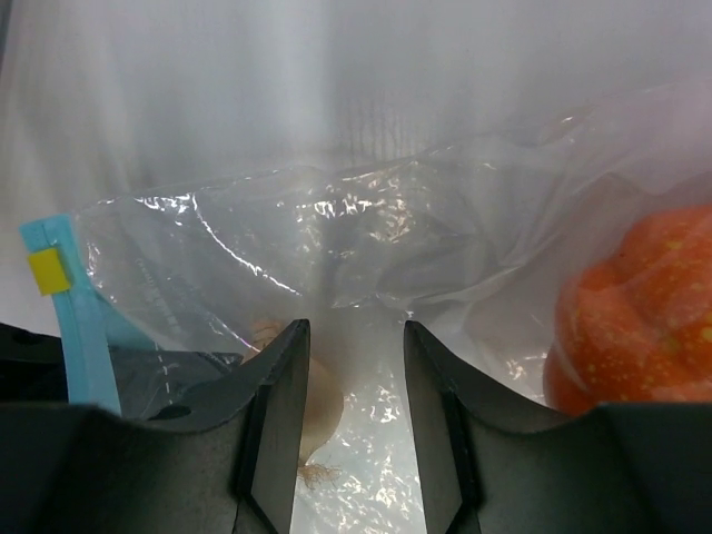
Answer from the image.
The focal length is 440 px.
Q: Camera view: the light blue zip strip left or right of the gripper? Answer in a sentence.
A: To bring the tool in line with the light blue zip strip, nudge it left.
